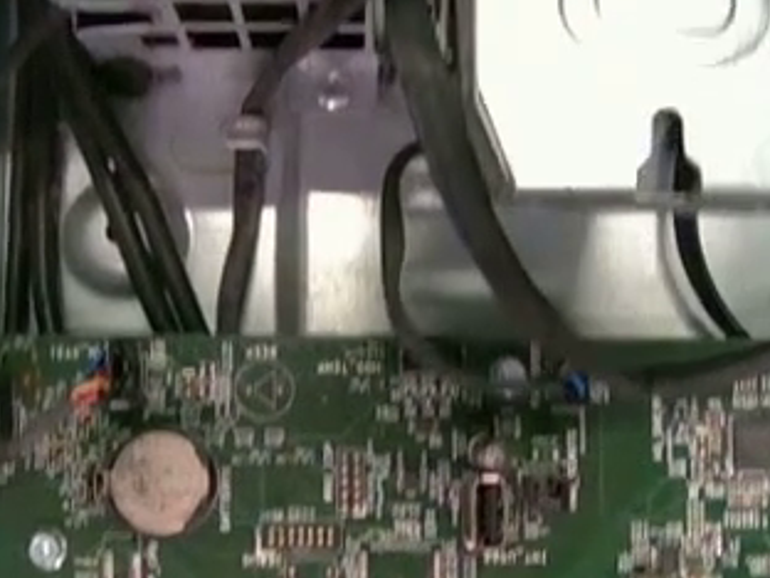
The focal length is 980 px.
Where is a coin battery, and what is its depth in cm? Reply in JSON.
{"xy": [159, 482], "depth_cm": 19.6}
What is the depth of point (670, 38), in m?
0.123
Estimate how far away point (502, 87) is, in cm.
12.4
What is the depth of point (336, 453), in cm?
20.3
